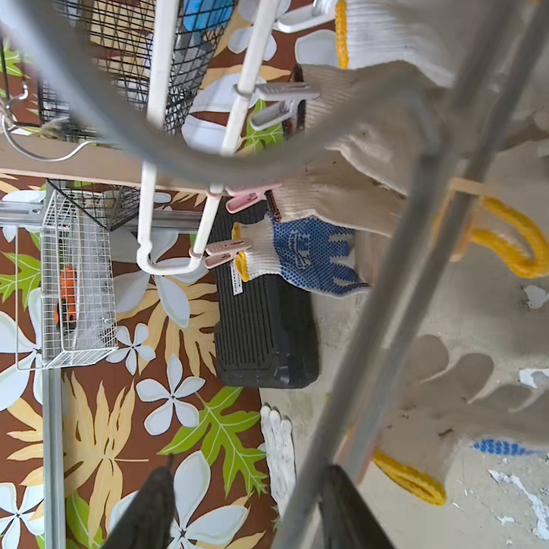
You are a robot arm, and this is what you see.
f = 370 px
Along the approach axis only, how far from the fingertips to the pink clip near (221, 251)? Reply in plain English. Only counting the approach direction, the pink clip near (221, 251) is forward of the fingertip plane by 317 millimetres.
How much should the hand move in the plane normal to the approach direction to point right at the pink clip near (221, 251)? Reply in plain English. Aligning the claw with the pink clip near (221, 251) in the gripper's frame takes 27 millimetres left and 72 millimetres down.
